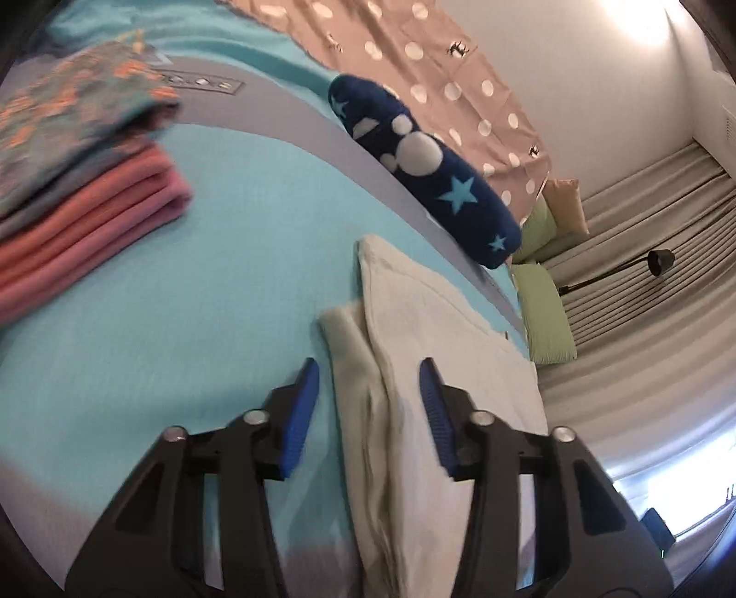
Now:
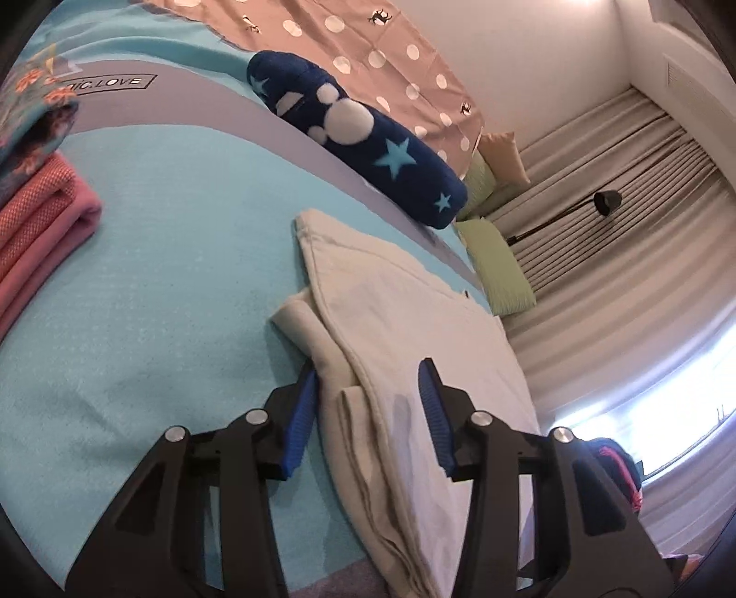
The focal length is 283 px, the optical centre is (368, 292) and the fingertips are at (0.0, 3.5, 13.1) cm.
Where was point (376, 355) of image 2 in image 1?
[406, 369]
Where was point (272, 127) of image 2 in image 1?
[348, 151]
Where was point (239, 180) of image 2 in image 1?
[315, 199]
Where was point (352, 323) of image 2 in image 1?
[392, 339]
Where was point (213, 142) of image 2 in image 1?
[294, 159]
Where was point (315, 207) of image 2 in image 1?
[379, 233]
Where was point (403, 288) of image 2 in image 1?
[445, 321]
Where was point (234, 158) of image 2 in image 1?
[313, 177]
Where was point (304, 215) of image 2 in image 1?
[368, 238]
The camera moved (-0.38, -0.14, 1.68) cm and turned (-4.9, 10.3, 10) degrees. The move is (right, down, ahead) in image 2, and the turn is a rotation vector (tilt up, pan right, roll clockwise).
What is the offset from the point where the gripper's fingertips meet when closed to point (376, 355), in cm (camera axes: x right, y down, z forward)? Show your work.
Same point in image 1: (406, 369)
Lens distortion: too large to triangulate
Depth by eye ≈ 13.4 cm
Right of the camera = (x − centre x) × depth / focal length = (376 − 368) × 13.4 / 283 = 0.4 cm
Down from the camera = (y − centre y) × depth / focal length = (355 − 292) × 13.4 / 283 = 3.0 cm
From the fingertips = (right, down, depth) − fingertips = (0.4, 3.0, 13.4) − (0.0, 3.5, 13.1) = (0.4, -0.5, 0.3) cm
Is that point where the fingertips would close? yes
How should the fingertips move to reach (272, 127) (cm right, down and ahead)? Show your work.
Same point in image 1: (348, 151)
Lens distortion: too large to triangulate
Depth by eye ≈ 22.2 cm
Right of the camera ≈ -9.0 cm
Down from the camera ≈ -15.4 cm
From the fingertips = (right, down, depth) − fingertips = (-9.0, -15.4, 22.2) − (0.0, 3.5, 13.1) = (-9.0, -18.9, 9.1) cm
Is that point where the fingertips would close? no
